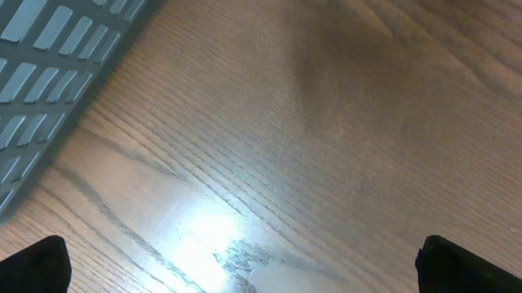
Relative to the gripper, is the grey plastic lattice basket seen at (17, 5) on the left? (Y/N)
Y
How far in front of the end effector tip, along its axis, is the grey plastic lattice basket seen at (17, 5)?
Looks like 98 mm.
